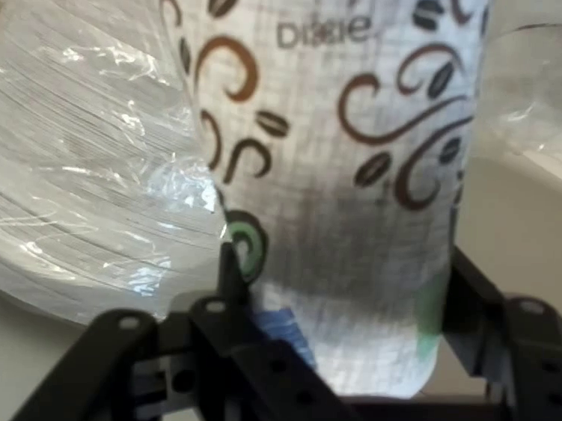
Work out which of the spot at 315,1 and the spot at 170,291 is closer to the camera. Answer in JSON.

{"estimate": "spot at 315,1"}

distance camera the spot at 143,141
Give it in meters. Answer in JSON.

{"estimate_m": 0.281}

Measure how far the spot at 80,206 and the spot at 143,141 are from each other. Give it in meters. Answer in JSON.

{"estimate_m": 0.049}

